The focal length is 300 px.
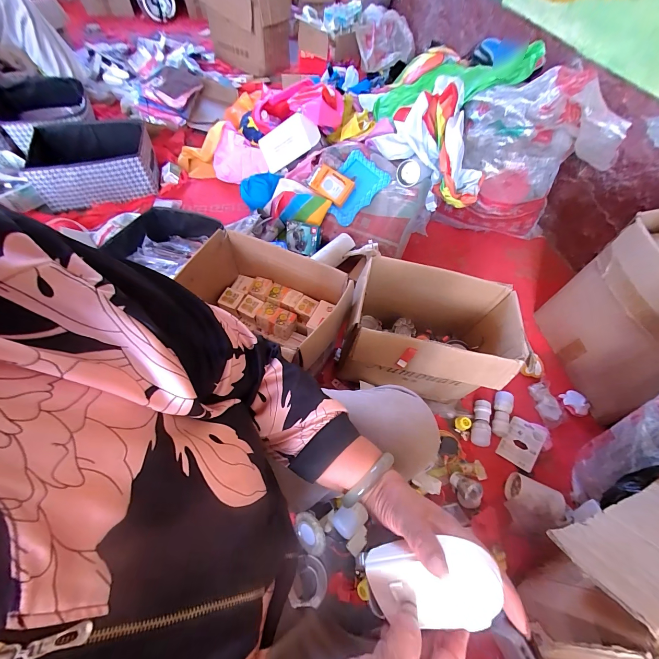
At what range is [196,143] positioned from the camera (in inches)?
65.80

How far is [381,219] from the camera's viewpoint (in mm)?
1005

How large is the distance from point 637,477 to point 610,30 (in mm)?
1327

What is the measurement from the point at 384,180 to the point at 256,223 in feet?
1.53

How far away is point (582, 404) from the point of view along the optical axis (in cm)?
88.5

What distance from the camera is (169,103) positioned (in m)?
1.63

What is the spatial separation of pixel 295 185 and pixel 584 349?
1.08 m

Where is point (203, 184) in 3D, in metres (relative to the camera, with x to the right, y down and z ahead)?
(-0.590, -0.684, 1.405)

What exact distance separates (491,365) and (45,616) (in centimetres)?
68.6

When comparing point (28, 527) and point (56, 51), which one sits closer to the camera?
point (28, 527)

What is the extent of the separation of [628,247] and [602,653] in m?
0.79

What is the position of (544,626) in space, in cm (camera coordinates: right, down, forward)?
(39.3, 54.2, 54.1)

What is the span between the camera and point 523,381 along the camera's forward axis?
0.92 meters

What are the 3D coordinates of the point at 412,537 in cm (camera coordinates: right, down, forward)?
(6.7, 16.9, 24.2)

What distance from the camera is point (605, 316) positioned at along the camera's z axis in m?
0.82

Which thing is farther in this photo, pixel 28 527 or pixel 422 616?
pixel 422 616

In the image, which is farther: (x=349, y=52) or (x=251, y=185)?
(x=349, y=52)

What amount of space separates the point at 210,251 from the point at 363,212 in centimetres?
55.0

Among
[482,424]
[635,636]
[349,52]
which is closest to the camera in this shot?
[635,636]

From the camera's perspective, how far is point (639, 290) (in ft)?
2.28

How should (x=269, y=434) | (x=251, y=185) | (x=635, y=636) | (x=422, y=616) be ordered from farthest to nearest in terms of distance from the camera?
(x=251, y=185), (x=635, y=636), (x=269, y=434), (x=422, y=616)

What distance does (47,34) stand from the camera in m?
1.60

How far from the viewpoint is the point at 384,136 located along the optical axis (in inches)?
41.66
